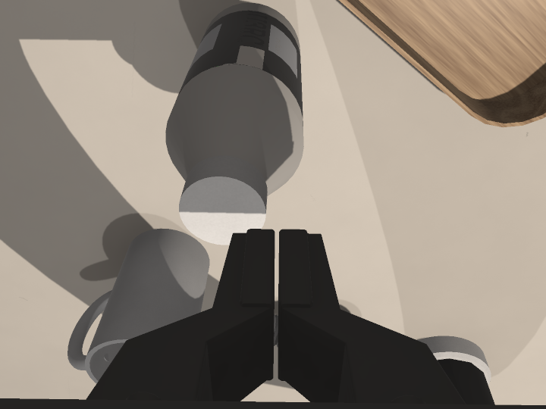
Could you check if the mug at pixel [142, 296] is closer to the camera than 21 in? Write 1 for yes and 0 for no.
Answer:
1
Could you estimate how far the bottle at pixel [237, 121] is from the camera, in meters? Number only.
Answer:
0.181
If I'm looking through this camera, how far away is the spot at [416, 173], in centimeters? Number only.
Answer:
33.7
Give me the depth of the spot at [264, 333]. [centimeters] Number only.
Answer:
9.6
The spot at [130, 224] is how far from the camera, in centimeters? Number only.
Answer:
37.2
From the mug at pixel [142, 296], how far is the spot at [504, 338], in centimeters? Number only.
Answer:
32.1
